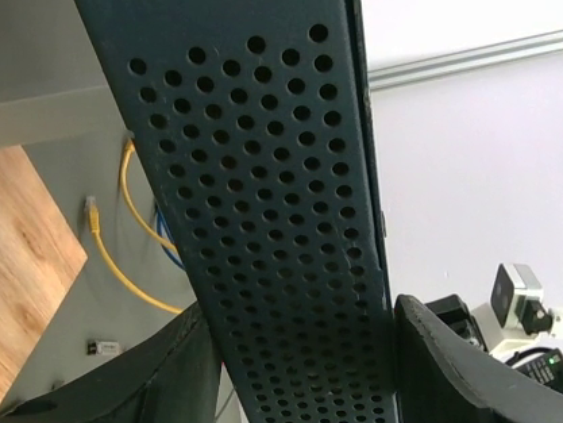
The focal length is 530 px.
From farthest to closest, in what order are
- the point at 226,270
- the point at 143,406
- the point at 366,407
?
1. the point at 366,407
2. the point at 226,270
3. the point at 143,406

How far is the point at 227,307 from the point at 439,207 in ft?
2.864

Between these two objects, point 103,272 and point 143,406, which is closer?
point 143,406

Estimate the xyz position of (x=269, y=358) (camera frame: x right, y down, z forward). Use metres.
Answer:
(-0.003, 0.037, 0.130)

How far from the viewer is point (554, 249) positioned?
0.892 metres

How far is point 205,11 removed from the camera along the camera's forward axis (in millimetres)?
84

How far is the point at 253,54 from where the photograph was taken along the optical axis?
88mm

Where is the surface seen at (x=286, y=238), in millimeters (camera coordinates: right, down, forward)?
(1, 6, 108)

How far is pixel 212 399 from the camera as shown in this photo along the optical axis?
0.135m

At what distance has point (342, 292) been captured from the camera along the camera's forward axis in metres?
0.116

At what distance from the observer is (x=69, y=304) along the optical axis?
0.516 metres

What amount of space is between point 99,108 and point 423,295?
73.6cm

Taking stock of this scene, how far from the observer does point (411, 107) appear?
97.9cm

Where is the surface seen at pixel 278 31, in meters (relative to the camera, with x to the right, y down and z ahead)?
(0.000, -0.028, 0.085)

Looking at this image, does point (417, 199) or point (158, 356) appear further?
point (417, 199)

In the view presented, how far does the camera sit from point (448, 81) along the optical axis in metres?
0.972

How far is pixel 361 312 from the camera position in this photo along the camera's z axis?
11.9 cm

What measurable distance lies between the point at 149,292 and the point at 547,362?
0.467 m

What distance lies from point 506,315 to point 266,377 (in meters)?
0.321

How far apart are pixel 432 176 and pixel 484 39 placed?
257 mm

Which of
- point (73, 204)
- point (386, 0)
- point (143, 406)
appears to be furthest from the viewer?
point (386, 0)

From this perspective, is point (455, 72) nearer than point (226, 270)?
No

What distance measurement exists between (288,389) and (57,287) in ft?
1.341
